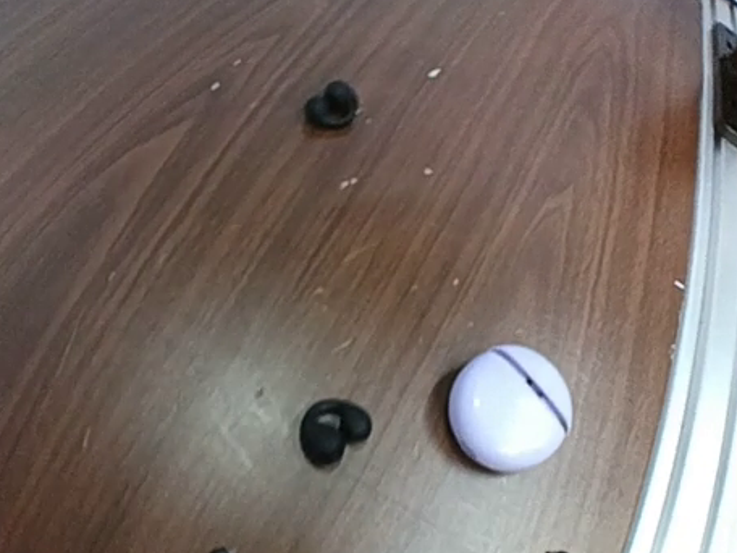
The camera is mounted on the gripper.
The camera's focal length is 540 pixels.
**Please report the distance between the lens and pixel (496,363).**
8.0 in

**Pixel (28,196) is how far from the camera?**
8.5 in

**Tell which is farther away: pixel (172,76) or pixel (324,492).**
pixel (172,76)

